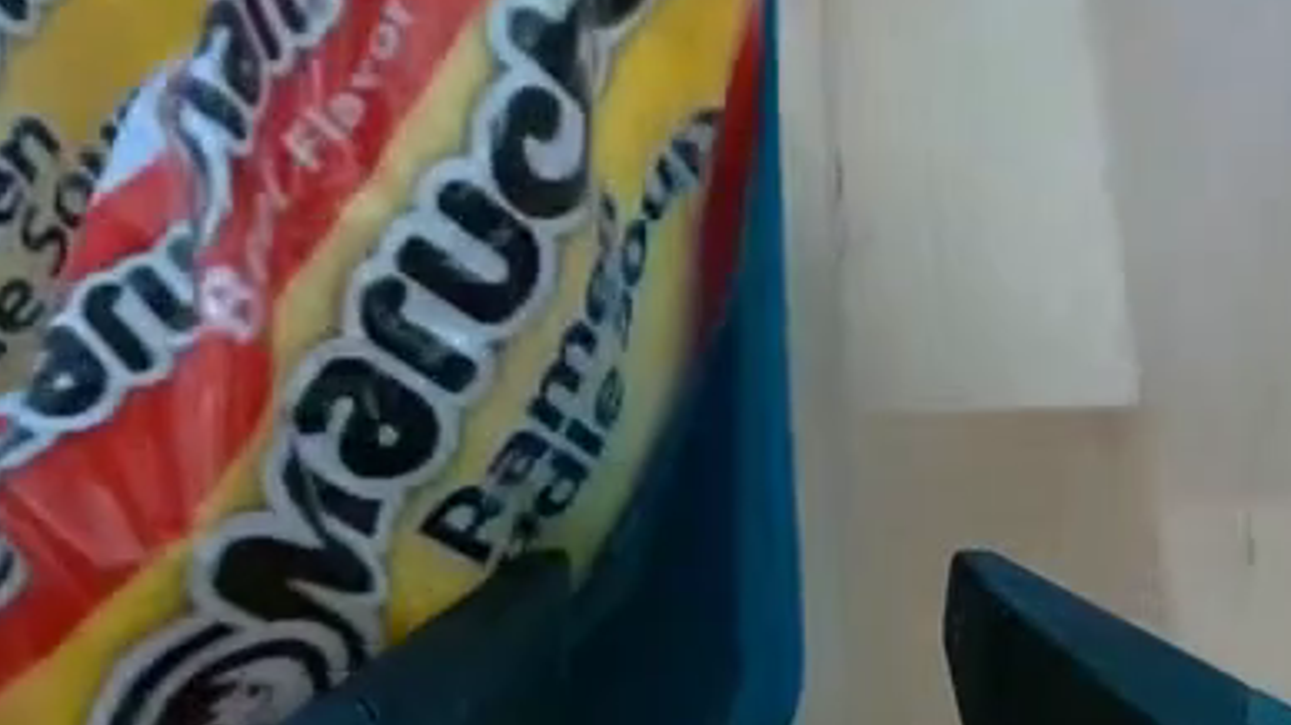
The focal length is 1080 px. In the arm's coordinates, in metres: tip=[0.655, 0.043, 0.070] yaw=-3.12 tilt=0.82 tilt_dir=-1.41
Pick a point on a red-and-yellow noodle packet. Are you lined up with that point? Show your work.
Red-and-yellow noodle packet: at (361, 344)
Spot straight below the gripper: (782, 703)
Error right in the image ≈ -0.028 m
Error up in the image ≈ 0.010 m
Image right, in the arm's axes = (cos(yaw), sin(yaw)) = (cos(-3.12), sin(-3.12)) = (-1.000, -0.022)
Image up, in the arm's axes = (-sin(yaw), cos(yaw)) = (0.022, -1.000)
Move = error right · image right + error up · image up = -0.028 · (-1.000, -0.022) + 0.010 · (0.022, -1.000) = (0.028, -0.009) m
New position = tip + move = (0.655, 0.043) + (0.028, -0.009) = (0.683, 0.034) m
Distance to move = √(0.028² + (-0.009)²) = 0.029 m
Lined up (within 0.02 m)? 0.029 ≥ 0.02, so no
